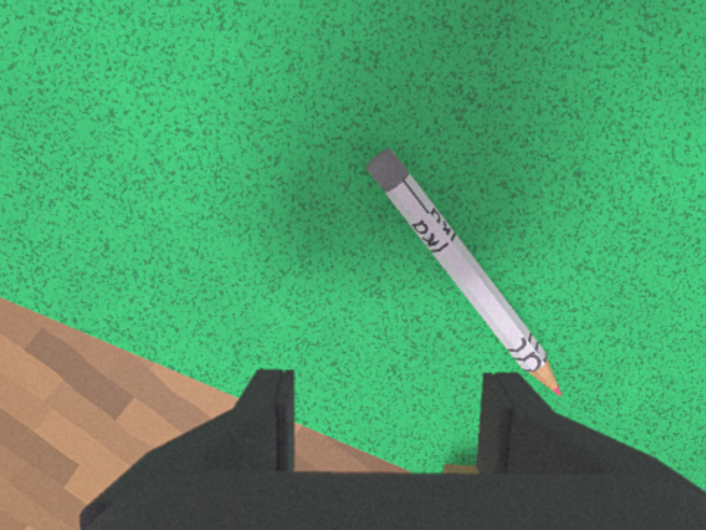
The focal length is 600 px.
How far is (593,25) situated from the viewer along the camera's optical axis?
0.656ft

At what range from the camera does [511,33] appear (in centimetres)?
20.0

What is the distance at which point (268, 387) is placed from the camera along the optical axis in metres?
0.126

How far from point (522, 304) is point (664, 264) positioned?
5.4 centimetres

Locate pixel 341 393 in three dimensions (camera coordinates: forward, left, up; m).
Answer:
(0.235, 0.004, -0.050)

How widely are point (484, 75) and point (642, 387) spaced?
13.7 cm

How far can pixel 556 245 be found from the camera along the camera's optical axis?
0.724 ft

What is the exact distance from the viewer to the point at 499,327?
218 millimetres

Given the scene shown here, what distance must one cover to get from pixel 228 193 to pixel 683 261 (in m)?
0.169

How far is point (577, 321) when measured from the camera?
9.03 inches

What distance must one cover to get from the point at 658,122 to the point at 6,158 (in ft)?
0.737

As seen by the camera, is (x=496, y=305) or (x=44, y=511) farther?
(x=44, y=511)

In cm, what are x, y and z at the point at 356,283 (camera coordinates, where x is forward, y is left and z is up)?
(22.3, -0.1, -0.7)

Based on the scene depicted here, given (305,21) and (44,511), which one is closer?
(305,21)

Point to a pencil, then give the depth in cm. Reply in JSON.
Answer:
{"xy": [461, 265], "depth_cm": 21.1}

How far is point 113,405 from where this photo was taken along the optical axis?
0.768 ft

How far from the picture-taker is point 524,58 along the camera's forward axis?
0.664 feet
